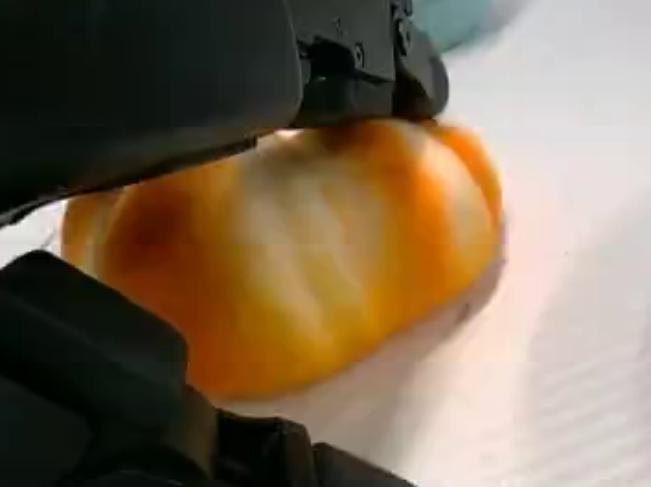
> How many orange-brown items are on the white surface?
One
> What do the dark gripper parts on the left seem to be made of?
Black plastic or metal
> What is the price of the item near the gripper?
Can't tell from the photo
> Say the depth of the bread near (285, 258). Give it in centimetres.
about 12.9 centimeters
